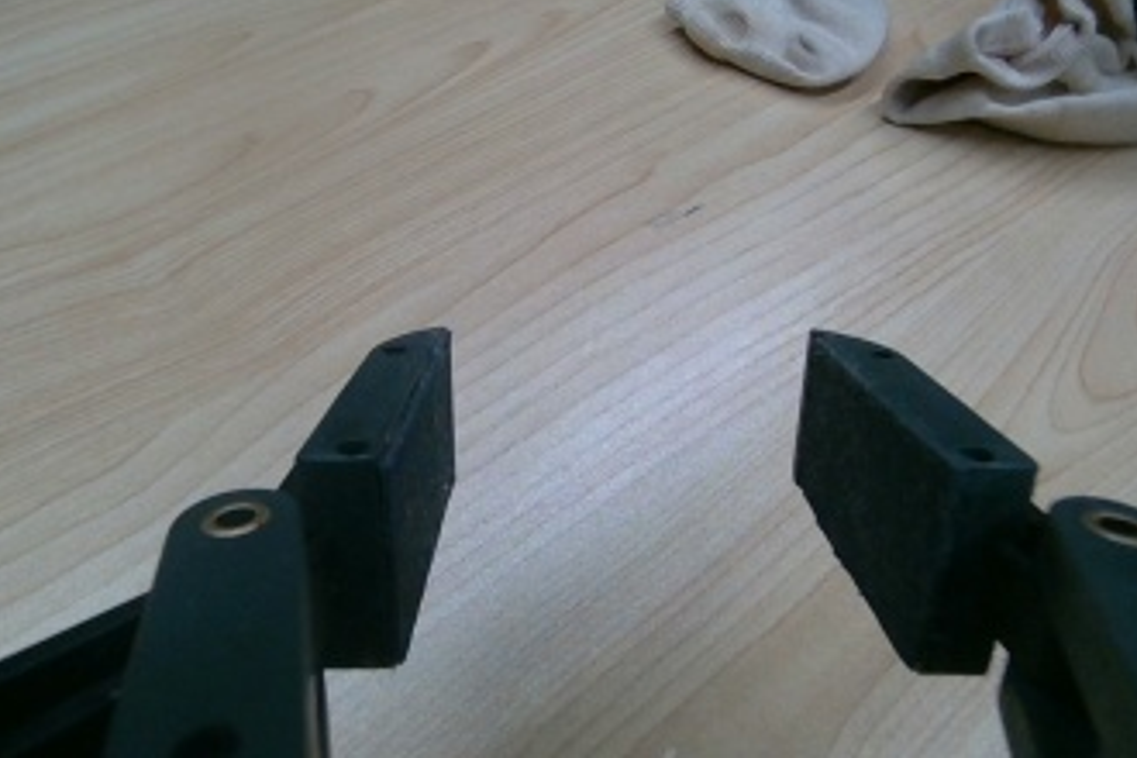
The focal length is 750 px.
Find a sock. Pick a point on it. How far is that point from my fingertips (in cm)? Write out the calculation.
Where the fingertips would meet: at (618, 394), depth ≈ 11.4 cm
Sock: at (780, 12), depth ≈ 27.0 cm
Ahead = object depth − fingertip depth = 27.0 − 11.4 = 15.6 cm
Right of the fingertips ≈ 7.2 cm
Down from the fingertips ≈ -12.9 cm
Distance = √(ahead² + right² + down²) = √(15.6² + 7.2² + (-12.9)²) = 21.5 cm
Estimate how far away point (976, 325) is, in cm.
19.6
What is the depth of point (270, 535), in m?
0.067
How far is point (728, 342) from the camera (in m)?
0.193
